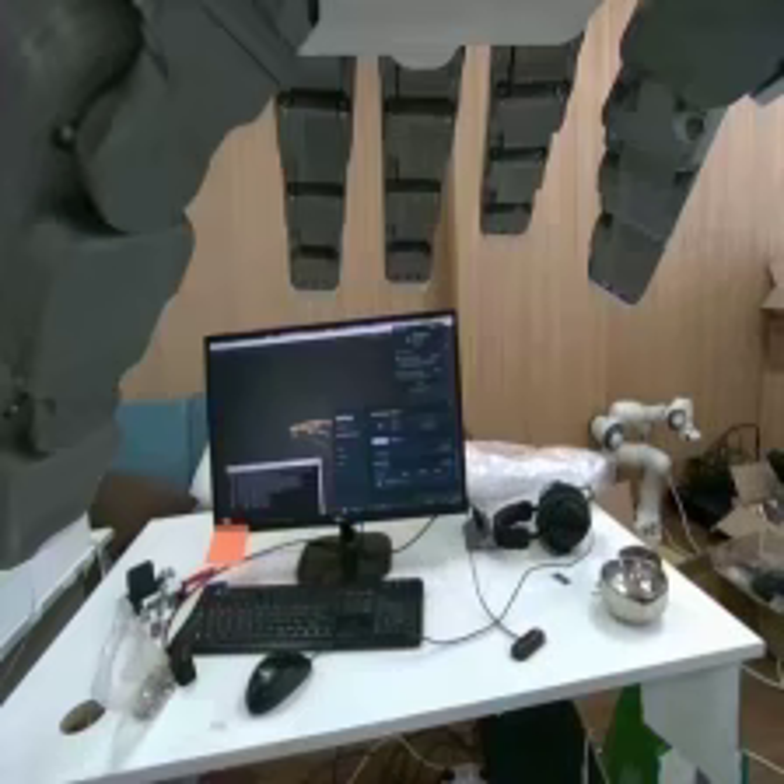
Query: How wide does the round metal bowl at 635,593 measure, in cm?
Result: 10.3 cm wide.
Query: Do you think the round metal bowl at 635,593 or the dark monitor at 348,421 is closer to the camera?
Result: The closer one is the round metal bowl.
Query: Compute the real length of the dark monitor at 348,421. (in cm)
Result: Around 53.1 cm long.
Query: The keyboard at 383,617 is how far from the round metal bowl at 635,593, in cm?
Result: Best guess: 43.3 cm.
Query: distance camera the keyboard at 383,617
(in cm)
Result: Around 85.4 cm.
